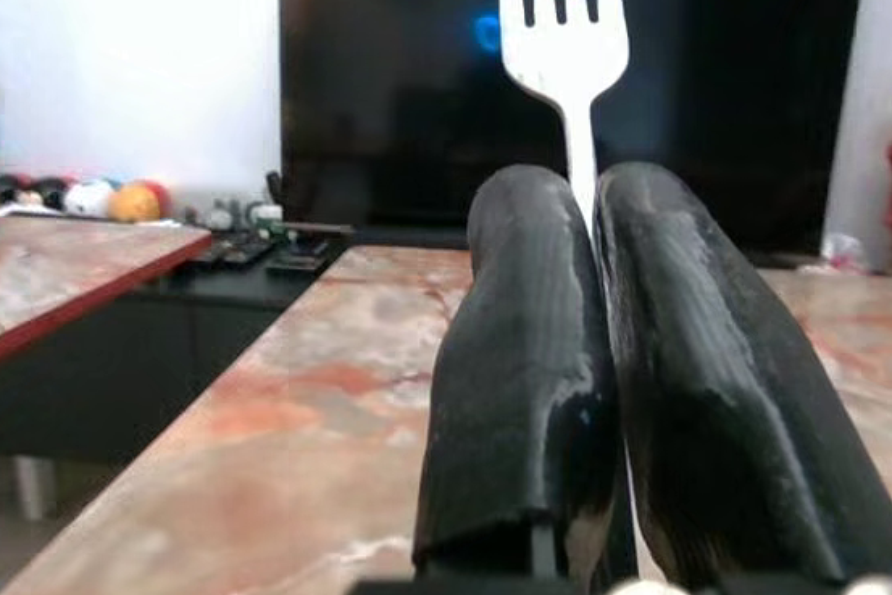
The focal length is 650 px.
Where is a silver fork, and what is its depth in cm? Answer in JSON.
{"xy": [568, 63], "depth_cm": 11.8}
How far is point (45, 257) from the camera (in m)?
0.728
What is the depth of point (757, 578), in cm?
5.8
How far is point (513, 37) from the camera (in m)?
0.120
